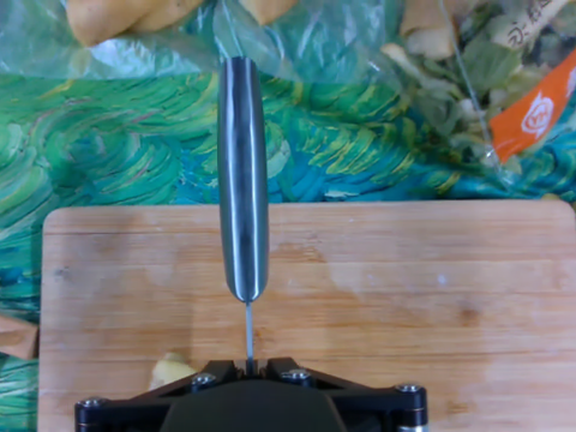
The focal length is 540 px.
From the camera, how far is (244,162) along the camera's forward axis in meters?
0.171

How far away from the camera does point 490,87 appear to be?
0.315 metres

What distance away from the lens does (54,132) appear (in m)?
0.354

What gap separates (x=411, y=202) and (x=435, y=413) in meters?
0.127

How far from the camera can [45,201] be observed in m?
0.348

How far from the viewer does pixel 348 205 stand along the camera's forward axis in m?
0.341

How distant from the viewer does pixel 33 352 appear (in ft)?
1.088

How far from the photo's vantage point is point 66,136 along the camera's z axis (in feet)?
1.160

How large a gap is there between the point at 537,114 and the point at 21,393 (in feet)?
1.148

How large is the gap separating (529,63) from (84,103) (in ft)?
0.896

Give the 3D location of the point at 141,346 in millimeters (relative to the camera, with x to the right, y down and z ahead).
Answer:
(-92, 82, 334)

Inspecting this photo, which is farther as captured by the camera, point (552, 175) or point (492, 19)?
point (552, 175)

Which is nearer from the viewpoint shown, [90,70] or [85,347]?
[85,347]

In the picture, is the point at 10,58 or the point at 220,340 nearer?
the point at 220,340

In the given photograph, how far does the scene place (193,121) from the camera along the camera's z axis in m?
0.357

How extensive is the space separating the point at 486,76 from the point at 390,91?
0.062m

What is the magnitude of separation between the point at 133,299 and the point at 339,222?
0.138 meters

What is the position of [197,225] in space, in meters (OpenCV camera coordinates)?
(-0.058, 0.006, 0.343)

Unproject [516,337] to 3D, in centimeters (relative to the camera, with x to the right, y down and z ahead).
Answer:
(13.6, 7.3, 33.1)

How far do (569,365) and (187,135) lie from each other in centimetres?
27.3

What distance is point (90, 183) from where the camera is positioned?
1.151 ft
